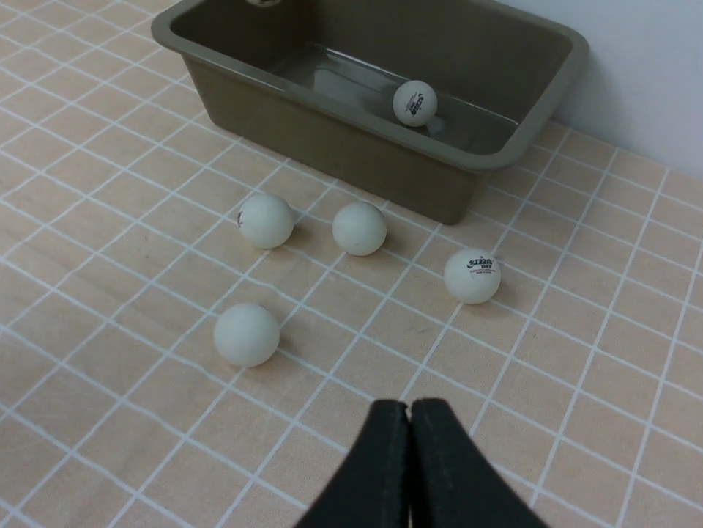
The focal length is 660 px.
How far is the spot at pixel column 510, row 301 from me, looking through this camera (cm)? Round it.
Roughly 48 cm from the viewpoint.

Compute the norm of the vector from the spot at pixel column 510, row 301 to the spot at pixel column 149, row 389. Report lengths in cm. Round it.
25 cm or so.

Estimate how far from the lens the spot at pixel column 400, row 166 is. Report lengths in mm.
Approximately 492 mm.

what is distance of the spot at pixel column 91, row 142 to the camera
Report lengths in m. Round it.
It's about 0.57 m away.

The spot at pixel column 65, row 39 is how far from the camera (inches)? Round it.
Roughly 26 in from the viewpoint.

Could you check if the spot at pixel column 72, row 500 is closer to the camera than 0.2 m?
no

